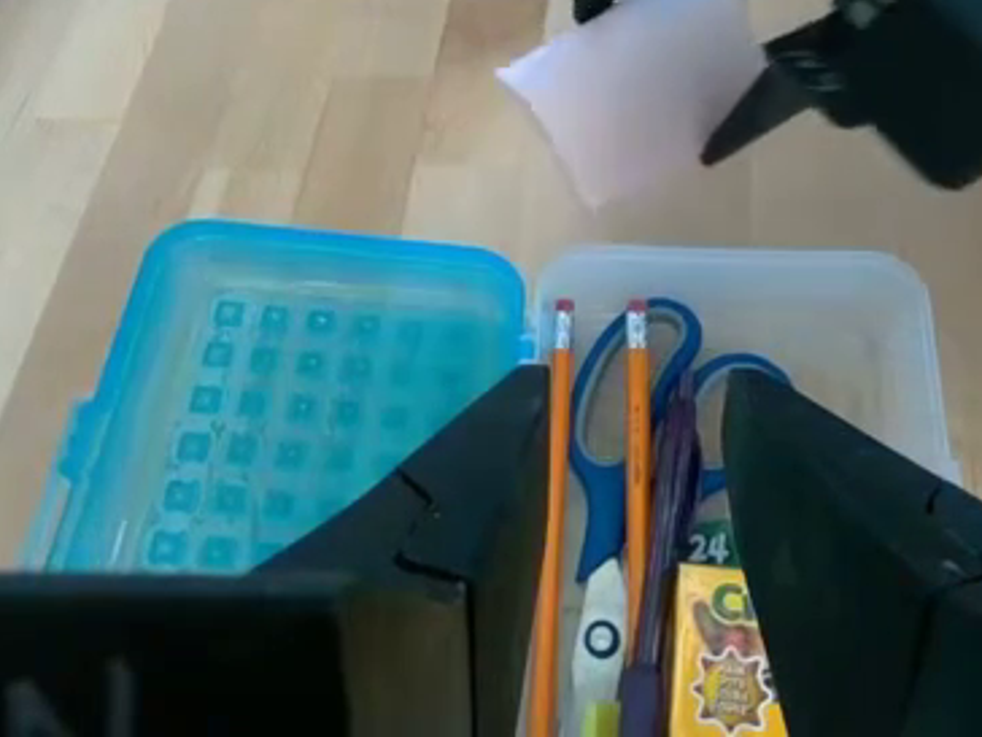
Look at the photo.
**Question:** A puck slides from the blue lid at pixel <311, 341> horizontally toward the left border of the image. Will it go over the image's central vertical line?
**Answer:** no

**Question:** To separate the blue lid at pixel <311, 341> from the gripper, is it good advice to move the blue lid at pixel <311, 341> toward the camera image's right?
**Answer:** no

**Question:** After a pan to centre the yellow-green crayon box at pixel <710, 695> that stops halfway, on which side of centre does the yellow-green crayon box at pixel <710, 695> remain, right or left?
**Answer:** right

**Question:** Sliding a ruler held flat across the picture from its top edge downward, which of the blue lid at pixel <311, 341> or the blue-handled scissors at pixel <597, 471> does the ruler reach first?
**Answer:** the blue lid

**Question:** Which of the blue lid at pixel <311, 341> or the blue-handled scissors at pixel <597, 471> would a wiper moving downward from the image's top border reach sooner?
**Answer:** the blue lid

